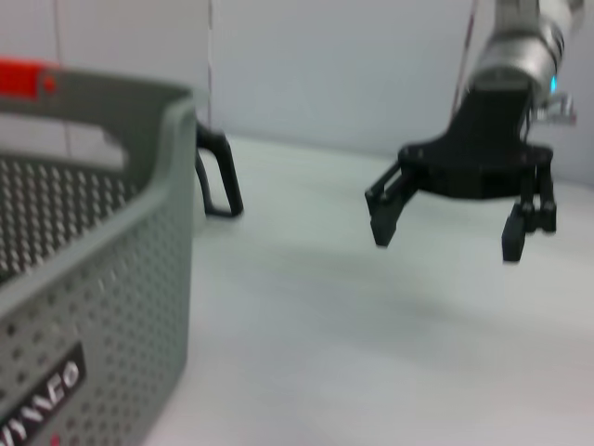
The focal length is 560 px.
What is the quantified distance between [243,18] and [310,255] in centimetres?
45.9

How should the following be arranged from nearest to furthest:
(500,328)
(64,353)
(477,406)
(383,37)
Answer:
(64,353), (477,406), (500,328), (383,37)

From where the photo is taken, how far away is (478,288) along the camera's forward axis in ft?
1.728

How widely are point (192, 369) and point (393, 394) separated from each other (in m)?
0.137

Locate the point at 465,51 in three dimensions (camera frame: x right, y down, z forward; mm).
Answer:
(248, -249, 811)

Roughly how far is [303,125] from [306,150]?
0.160ft

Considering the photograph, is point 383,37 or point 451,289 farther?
point 383,37

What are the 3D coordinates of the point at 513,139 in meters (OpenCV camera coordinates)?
(0.157, -0.061, 0.403)

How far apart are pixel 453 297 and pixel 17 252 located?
1.180 feet

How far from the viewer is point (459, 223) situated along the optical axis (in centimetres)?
66.4

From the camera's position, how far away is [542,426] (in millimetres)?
365

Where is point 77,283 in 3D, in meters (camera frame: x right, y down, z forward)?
(-0.083, 0.022, 0.222)

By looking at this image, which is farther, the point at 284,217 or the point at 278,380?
the point at 284,217

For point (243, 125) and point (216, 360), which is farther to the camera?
point (243, 125)

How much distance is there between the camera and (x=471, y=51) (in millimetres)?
808

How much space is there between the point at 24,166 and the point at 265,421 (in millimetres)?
238

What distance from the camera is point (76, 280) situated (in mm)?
220

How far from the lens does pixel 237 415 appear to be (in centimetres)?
35.2

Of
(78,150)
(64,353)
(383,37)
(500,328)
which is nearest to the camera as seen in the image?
(64,353)

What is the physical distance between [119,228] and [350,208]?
0.466 meters

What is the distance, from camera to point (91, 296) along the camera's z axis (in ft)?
0.768

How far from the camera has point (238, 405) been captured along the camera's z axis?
0.361 metres

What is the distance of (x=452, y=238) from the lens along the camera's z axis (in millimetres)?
623
